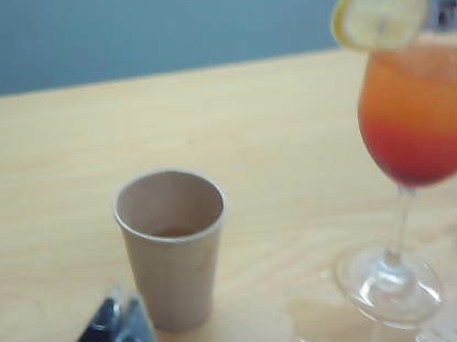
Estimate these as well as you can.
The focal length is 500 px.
Prompt: The lemon slice sideways from the fingers: how far? (in cm)
Response: Right: 13.0 cm

Prompt: Along the direction of approach, how far does the lemon slice lie ahead of the tips? (in cm)
Response: Approx. 21.9 cm

